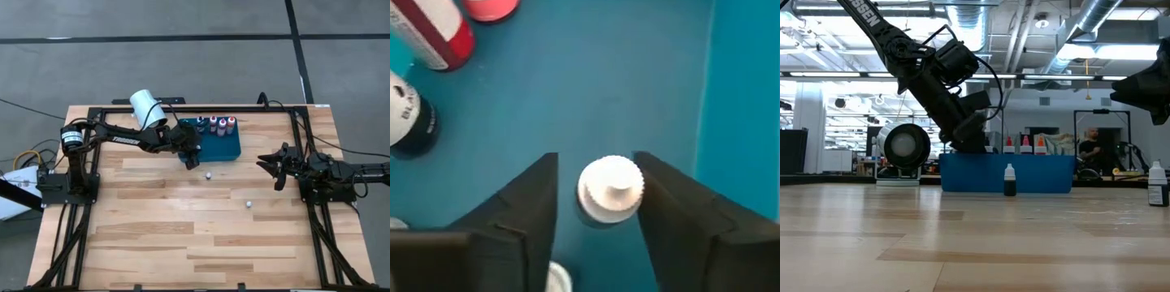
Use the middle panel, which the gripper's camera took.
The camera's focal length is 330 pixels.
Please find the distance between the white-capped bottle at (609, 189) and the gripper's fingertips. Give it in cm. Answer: Close to 3 cm.
